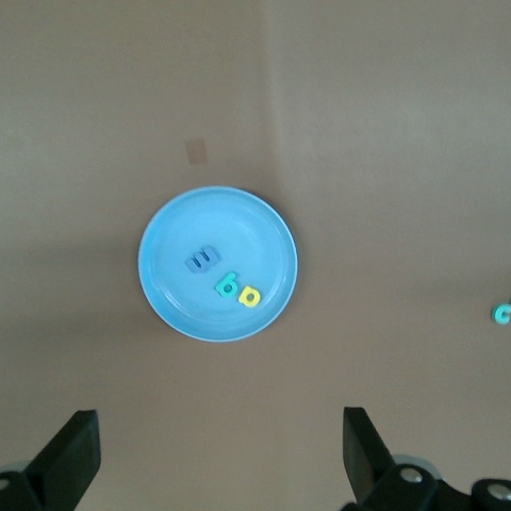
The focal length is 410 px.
the blue plate at (218,258) left/right of gripper ... Left.
Aim at the blue plate at (218,258) image vertical direction ... Up.
remaining stroke from the fingertips to the blue plate at (218,258) ... 0.375 m.
